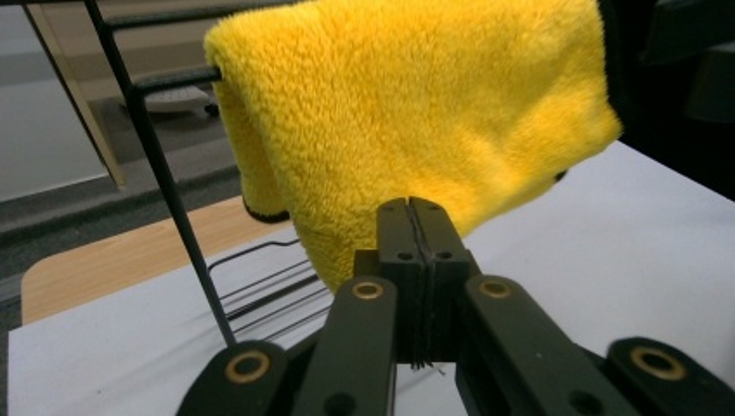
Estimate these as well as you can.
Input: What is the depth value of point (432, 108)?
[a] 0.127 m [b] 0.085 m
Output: [a]
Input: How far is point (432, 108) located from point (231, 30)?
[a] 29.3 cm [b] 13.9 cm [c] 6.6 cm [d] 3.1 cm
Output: [c]
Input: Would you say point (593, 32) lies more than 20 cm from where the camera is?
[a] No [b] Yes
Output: [a]
